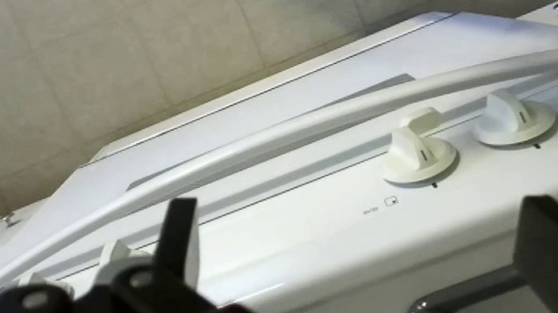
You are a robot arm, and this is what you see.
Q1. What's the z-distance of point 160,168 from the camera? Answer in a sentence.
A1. I'd say 80 cm.

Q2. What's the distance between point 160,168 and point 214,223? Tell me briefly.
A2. About 30 cm apart.

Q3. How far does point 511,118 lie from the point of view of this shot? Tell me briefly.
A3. Depth: 43 cm.

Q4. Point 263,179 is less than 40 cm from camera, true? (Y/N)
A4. N

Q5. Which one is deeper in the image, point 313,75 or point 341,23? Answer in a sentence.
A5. The farther one is point 341,23.

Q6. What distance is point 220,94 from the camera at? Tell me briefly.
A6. 132 cm or so.

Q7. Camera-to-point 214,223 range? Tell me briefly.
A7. Roughly 52 cm from the viewpoint.

